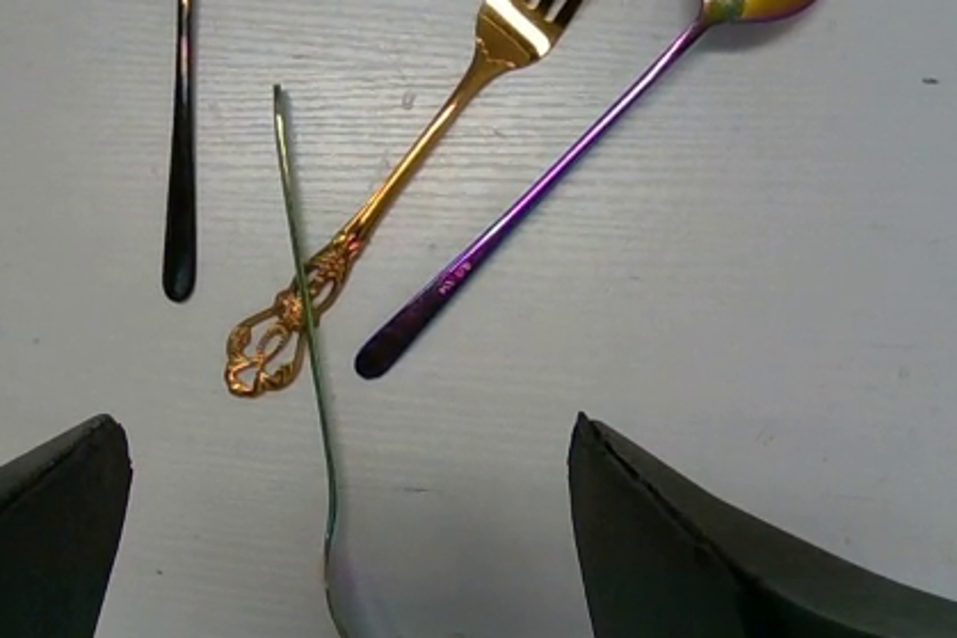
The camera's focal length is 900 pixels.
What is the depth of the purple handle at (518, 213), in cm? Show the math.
Actual size ~ 15.6 cm
Endpoints: (359, 373), (706, 26)
Apparent size = sqrt((706 - 359)**2 + (373 - 26)**2) = 491 px
Depth = focal length * actual size / apparent size = 900 * 15.6 / 491 = 28.6 cm
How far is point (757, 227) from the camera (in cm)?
28.6
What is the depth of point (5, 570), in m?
0.101
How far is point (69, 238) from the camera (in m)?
0.306
